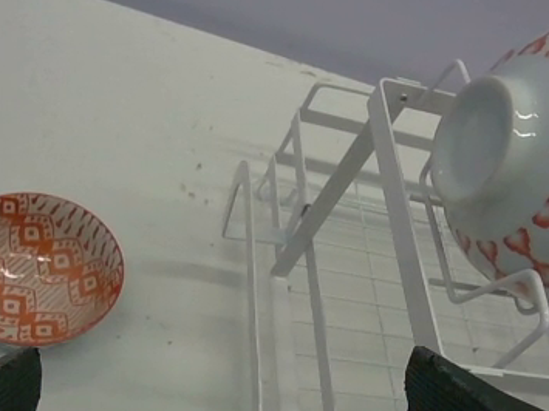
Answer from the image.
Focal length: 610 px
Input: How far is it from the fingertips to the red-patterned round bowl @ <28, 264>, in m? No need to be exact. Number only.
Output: 0.33
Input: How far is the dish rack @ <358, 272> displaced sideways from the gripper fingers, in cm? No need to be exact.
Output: right by 11
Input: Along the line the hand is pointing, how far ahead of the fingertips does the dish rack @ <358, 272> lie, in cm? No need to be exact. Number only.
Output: 30
